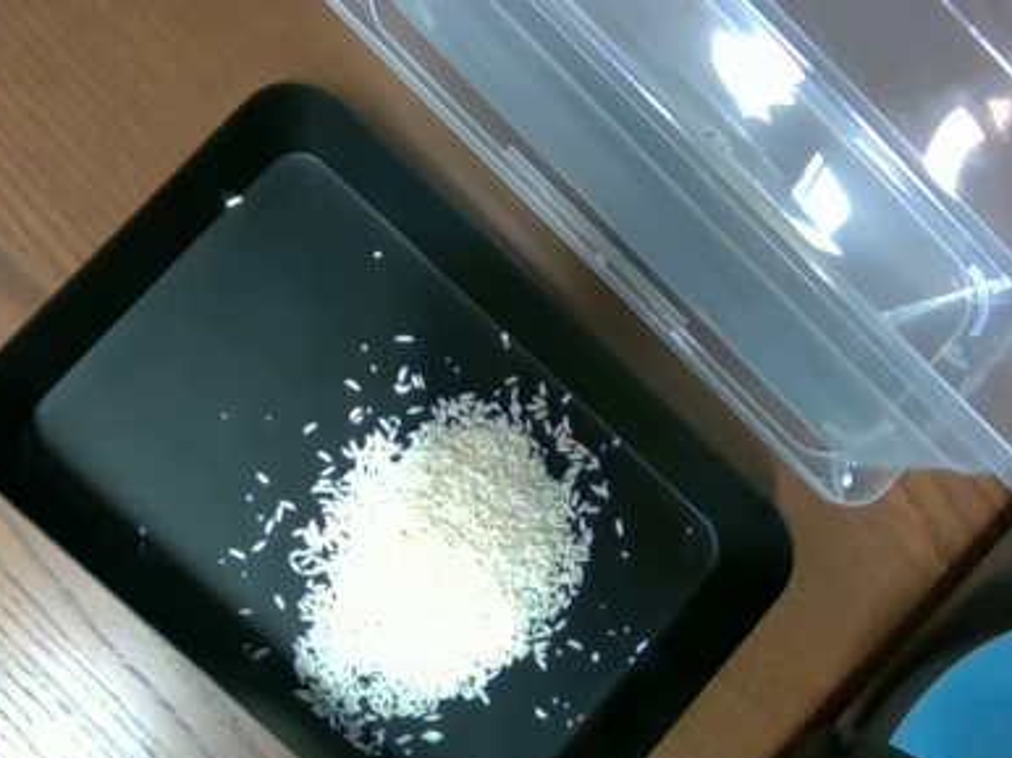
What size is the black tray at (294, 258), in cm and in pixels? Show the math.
Physical span ≈ 28.8 cm
Edge pixels: (110, 241), (657, 744)
Apparent span = sqrt((657 - 110)^2 + (744 - 241)^2) = 743 px
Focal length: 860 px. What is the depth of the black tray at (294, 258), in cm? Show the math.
Distance = focal length * physical span / apparent span = 860 * 28.8 / 743 = 33.3 cm
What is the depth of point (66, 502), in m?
0.335
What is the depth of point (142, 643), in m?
0.337
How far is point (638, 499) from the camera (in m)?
0.358
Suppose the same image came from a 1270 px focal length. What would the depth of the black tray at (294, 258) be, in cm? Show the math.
Distance = focal length * physical span / apparent span = 1270 * 28.8 / 743 = 49.2 cm
